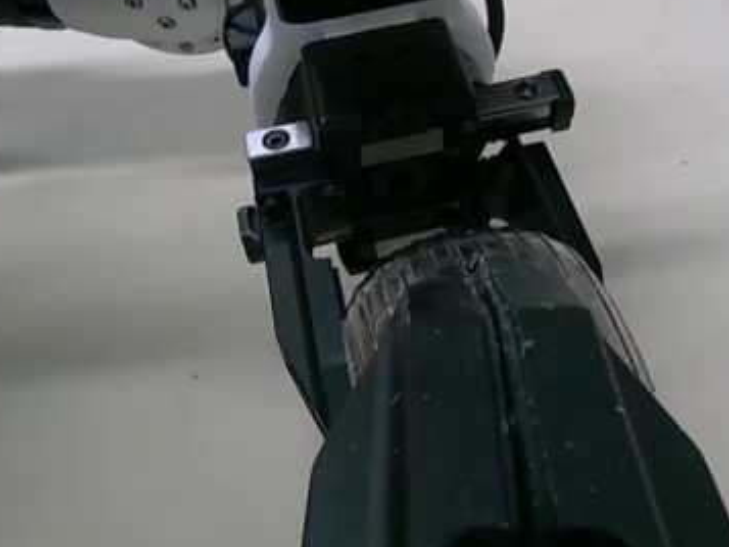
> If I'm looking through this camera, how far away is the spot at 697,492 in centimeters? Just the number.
6.3
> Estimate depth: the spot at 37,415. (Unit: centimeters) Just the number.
27.5
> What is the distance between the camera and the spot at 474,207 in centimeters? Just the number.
19.1
